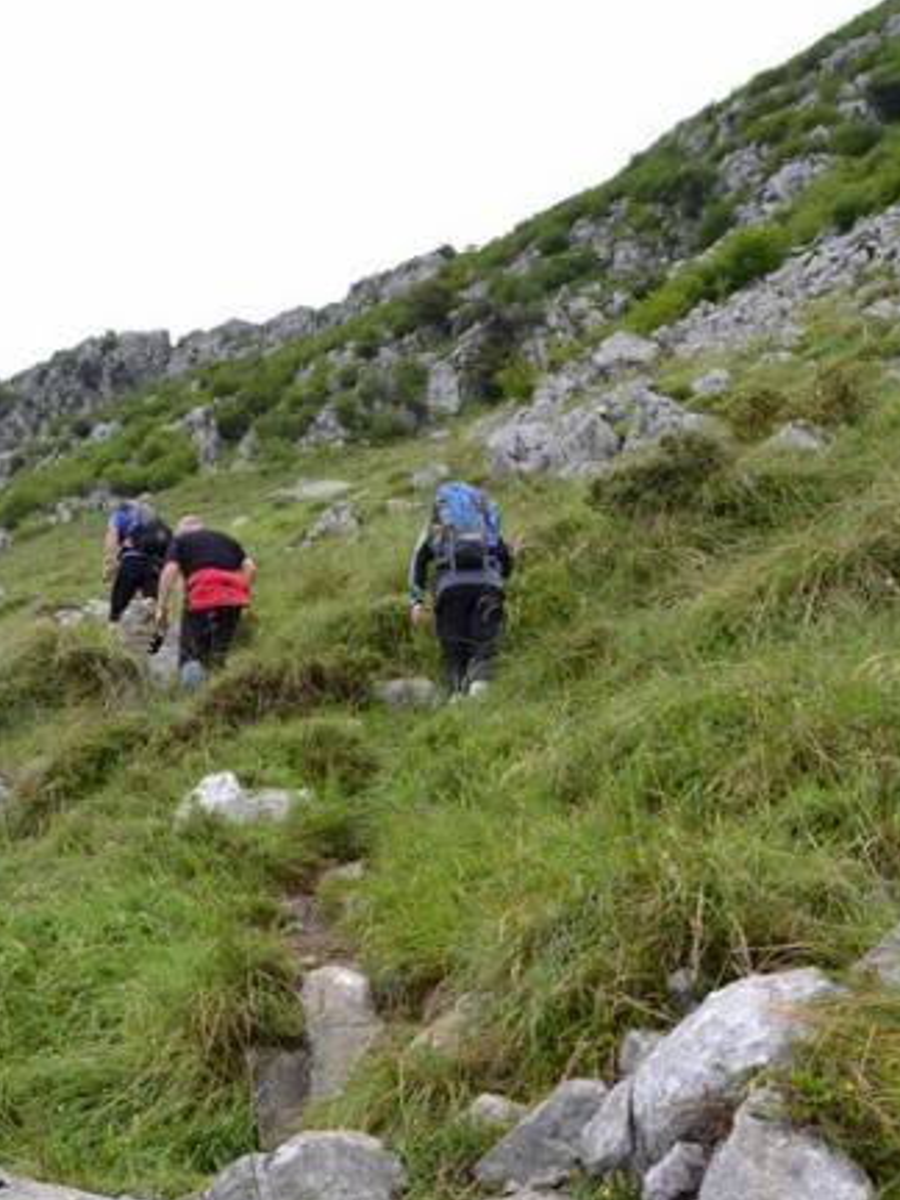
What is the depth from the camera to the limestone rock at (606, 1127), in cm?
407.8
